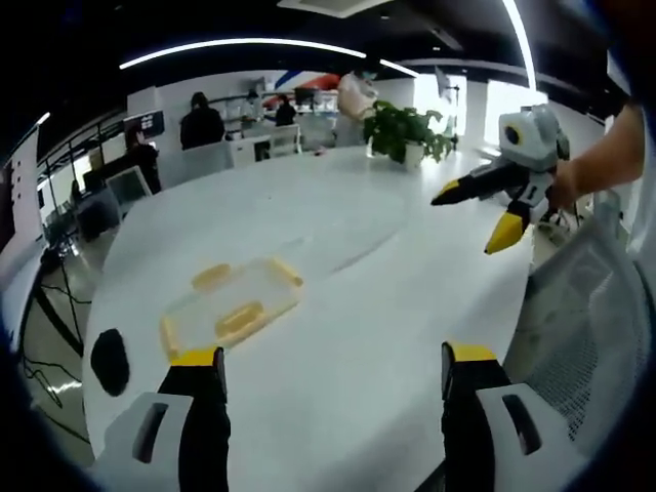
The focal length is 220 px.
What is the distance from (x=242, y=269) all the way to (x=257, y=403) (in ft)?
0.68

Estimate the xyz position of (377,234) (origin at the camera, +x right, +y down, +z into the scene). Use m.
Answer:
(0.082, -0.024, 0.398)

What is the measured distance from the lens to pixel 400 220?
0.44 m

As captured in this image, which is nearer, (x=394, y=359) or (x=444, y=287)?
(x=394, y=359)

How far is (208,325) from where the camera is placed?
0.22 meters

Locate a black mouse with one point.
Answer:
(111, 361)

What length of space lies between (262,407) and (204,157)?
1266 millimetres

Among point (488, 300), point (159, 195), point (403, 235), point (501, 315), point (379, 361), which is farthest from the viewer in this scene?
point (159, 195)

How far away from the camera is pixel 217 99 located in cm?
344.9

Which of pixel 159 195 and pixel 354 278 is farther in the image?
pixel 159 195

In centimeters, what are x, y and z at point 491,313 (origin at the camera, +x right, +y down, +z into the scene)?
(21.2, 8.9, 22.6)

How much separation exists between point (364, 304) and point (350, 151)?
3.878ft

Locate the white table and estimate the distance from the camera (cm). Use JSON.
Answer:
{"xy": [349, 236], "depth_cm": 39.2}

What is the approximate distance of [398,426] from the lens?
0.435ft

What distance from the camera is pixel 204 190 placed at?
70.0 cm

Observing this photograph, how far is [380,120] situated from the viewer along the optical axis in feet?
2.37

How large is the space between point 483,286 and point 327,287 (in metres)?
0.23

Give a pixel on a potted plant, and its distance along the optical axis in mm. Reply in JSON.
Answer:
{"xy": [410, 131], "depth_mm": 694}

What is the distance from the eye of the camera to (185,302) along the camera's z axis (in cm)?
25.0

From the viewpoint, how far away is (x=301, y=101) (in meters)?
3.56

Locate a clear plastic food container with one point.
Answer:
(234,305)
